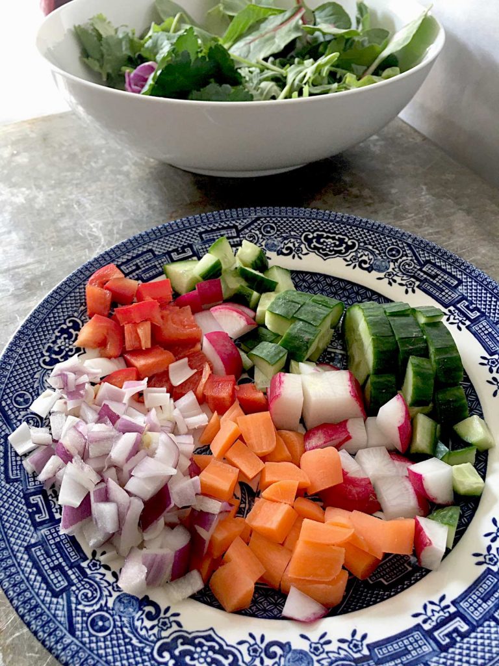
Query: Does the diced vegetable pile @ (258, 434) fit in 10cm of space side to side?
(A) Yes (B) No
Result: (B)
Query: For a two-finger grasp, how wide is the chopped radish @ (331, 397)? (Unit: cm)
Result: 2.7cm
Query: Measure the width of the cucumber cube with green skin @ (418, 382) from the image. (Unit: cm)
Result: 1.3cm
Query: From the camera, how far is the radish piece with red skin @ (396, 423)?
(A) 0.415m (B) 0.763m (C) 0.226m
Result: (A)
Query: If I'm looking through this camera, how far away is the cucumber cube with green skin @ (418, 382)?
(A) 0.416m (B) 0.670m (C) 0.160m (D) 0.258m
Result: (A)
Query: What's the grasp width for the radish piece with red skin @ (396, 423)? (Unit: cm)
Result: 1.5cm
